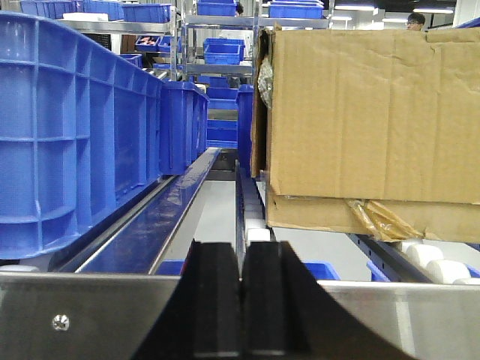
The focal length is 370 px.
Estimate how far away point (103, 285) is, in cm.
18.1
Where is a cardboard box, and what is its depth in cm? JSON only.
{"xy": [367, 121], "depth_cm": 33.7}
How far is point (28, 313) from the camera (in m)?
0.179
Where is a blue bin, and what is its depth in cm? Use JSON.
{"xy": [68, 127], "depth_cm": 27.5}
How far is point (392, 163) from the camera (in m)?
0.338
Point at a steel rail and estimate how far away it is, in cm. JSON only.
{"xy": [91, 316], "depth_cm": 17.8}
